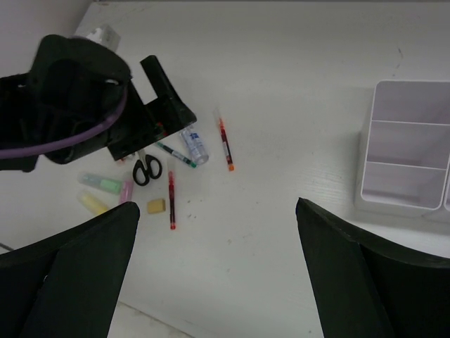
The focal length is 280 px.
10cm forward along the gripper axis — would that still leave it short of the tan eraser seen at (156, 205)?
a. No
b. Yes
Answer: b.
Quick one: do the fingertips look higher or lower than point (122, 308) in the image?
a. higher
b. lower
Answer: a.
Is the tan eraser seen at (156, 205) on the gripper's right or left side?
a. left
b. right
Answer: a.
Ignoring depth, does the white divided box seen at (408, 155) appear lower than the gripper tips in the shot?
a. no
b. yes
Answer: a.
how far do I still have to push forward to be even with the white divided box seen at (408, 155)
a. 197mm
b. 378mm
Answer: a.
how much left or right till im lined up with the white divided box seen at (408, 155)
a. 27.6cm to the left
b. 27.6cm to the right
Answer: b.
